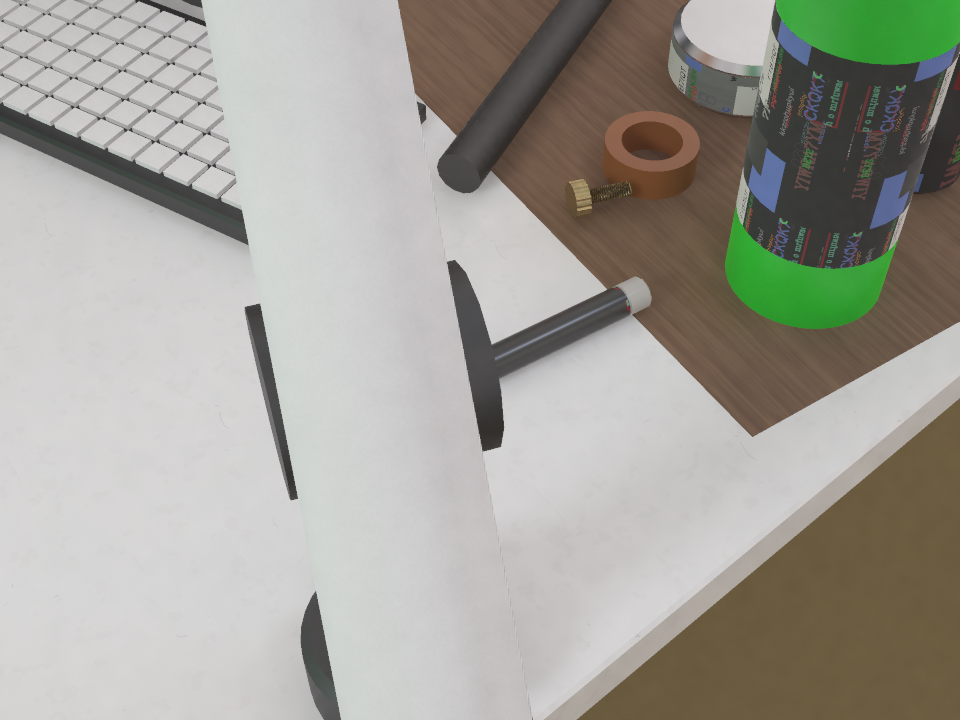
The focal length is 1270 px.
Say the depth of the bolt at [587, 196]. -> 25.2 inches
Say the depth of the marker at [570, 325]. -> 23.0 inches
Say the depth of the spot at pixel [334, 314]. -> 10.4 inches
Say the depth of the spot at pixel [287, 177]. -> 10.4 inches
